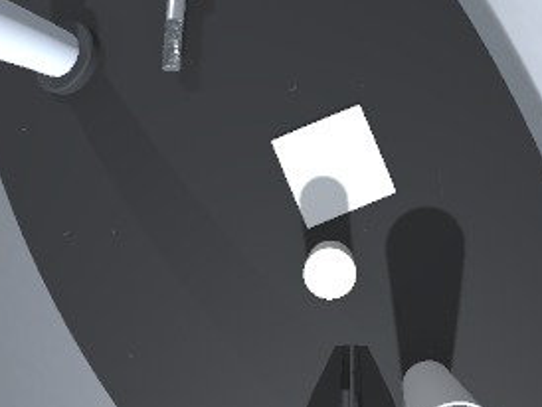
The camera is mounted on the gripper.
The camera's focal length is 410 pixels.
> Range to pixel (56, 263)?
about 465 mm
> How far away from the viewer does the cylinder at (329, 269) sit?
about 361 mm
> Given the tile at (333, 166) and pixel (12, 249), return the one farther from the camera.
pixel (12, 249)
